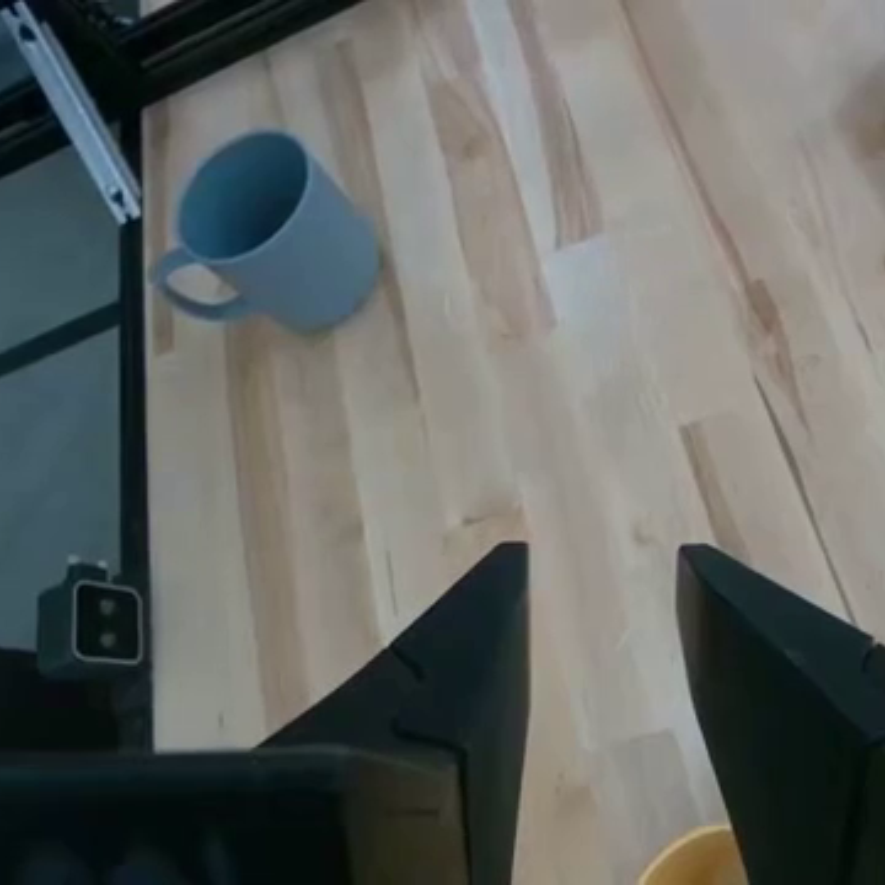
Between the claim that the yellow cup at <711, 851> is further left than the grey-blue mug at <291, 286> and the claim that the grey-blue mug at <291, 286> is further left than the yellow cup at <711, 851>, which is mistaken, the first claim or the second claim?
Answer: The first claim.
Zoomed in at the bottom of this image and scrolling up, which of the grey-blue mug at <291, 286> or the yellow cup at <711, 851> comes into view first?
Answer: The yellow cup.
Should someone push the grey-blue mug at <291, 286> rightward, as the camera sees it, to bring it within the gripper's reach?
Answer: Yes.
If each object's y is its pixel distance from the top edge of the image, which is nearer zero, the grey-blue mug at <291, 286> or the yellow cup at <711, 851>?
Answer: The grey-blue mug.
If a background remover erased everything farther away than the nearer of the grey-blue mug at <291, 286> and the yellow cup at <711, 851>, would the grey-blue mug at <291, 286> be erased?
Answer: Yes.
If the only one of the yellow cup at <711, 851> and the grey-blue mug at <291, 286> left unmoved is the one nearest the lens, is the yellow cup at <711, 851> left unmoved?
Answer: Yes.
